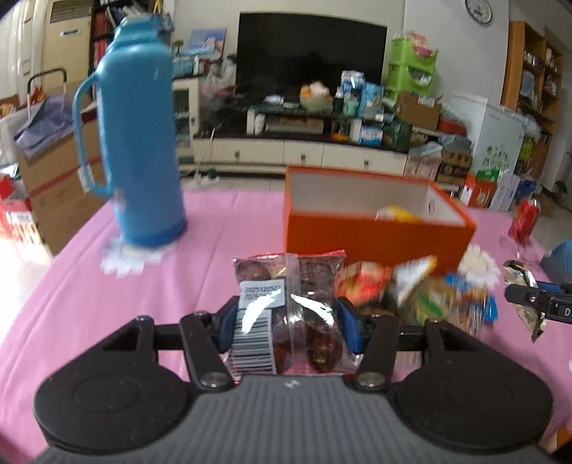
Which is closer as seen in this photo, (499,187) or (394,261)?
(394,261)

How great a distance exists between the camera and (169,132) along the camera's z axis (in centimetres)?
35.5

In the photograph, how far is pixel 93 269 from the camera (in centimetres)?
33.5

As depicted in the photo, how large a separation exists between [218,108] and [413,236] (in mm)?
1632

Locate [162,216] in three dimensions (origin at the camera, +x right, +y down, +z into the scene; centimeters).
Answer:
(-20.7, -3.2, 38.1)

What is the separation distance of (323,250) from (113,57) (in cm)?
40.1

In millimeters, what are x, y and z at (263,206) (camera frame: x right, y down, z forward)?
(-62, -61, 537)

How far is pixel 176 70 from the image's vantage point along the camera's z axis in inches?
53.51

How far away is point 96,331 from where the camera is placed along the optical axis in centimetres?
24.9

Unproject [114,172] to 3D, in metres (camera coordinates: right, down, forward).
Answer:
(-0.268, -0.096, 0.323)

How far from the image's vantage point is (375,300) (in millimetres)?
257

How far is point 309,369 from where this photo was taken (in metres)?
0.119

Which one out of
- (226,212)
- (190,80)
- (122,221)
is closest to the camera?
(122,221)

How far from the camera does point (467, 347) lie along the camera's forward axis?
72mm

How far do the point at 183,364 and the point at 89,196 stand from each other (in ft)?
4.225

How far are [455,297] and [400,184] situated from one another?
0.869 ft

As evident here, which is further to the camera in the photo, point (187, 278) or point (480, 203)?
point (480, 203)

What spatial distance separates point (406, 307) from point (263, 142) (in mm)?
1485

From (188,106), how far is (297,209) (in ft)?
4.811

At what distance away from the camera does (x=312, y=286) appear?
136mm

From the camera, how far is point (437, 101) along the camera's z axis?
60.40 inches

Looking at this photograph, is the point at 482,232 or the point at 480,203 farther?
the point at 480,203

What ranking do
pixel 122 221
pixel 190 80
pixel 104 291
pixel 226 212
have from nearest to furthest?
1. pixel 104 291
2. pixel 122 221
3. pixel 226 212
4. pixel 190 80
